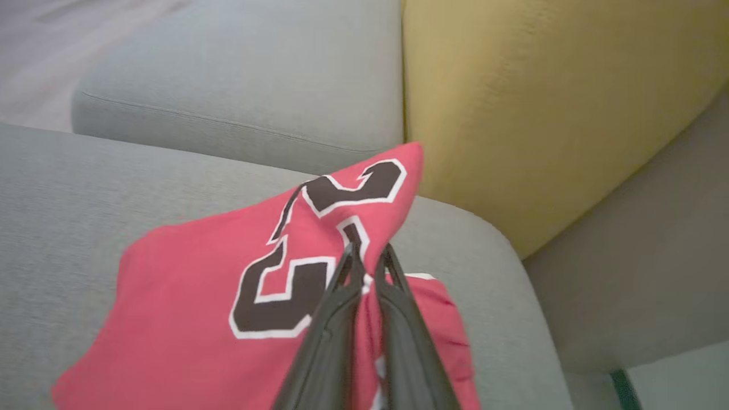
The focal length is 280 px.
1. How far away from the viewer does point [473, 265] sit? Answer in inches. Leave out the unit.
13.1
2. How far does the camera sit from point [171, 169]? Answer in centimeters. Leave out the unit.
30.7
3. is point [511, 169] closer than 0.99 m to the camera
yes
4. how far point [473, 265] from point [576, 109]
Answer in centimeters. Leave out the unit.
22.9
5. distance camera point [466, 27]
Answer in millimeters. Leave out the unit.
381
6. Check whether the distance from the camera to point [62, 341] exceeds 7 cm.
yes
